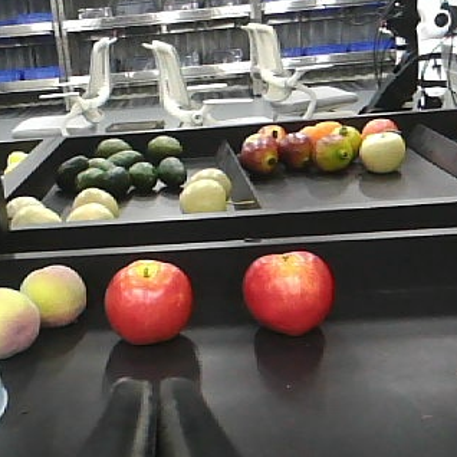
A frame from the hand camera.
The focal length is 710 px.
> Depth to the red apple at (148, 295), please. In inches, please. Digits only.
29.9
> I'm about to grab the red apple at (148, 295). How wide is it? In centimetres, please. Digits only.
9.5
